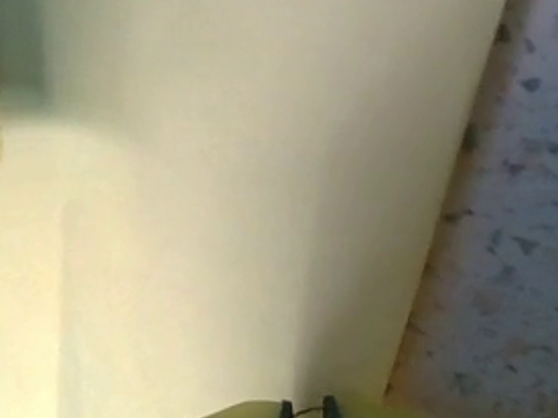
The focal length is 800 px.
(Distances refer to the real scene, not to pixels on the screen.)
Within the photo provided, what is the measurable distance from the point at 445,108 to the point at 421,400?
1.40 inches

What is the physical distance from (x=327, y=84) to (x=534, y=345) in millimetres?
36

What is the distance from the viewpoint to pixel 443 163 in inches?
3.34

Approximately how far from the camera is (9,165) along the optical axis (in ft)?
0.432

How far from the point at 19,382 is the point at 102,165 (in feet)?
0.179

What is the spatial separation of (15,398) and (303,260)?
81 mm

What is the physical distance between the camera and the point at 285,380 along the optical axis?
103 millimetres

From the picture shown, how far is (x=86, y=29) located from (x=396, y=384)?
0.063 m

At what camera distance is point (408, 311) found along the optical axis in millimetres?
92

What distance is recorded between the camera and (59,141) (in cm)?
12.0

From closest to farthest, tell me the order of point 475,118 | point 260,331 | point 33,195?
1. point 475,118
2. point 260,331
3. point 33,195

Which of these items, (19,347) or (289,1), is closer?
(289,1)

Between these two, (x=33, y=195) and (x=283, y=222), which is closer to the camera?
(x=283, y=222)

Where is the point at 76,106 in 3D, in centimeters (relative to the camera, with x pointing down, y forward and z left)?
(-1.5, 11.6, 3.0)

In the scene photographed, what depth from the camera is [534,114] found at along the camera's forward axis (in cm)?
7.8

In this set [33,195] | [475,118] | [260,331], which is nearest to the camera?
[475,118]

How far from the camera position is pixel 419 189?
8.7 cm

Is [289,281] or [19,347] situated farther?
[19,347]

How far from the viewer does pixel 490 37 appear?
3.09 inches

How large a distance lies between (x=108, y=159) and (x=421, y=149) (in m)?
0.049

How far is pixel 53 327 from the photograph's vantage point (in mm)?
135

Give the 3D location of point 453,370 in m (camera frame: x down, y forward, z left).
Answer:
(0.018, 0.091, -0.020)

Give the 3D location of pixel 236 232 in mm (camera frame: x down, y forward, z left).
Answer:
(3, 102, 5)
